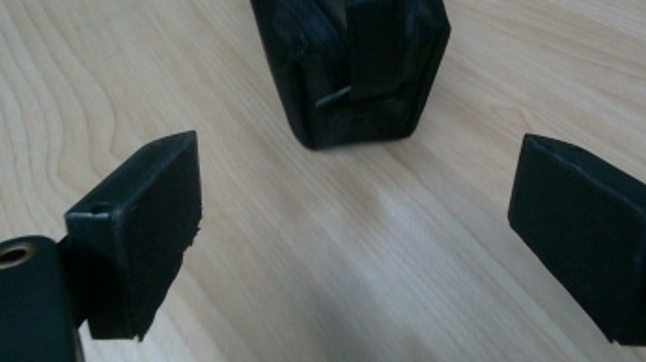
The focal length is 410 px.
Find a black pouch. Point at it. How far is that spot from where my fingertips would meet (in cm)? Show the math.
Where the fingertips would meet: pixel (347, 161), depth ≈ 11.2 cm
Black pouch: pixel (327, 49), depth ≈ 14.4 cm
Ahead = object depth − fingertip depth = 14.4 − 11.2 = 3.2 cm
Right of the fingertips ≈ -0.4 cm
Down from the fingertips ≈ -3.8 cm
Distance = √(ahead² + right² + down²) = √(3.2² + (-0.4)² + (-3.8)²) = 5.0 cm
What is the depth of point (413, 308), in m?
0.144
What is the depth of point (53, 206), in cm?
17.9
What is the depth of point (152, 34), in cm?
25.8
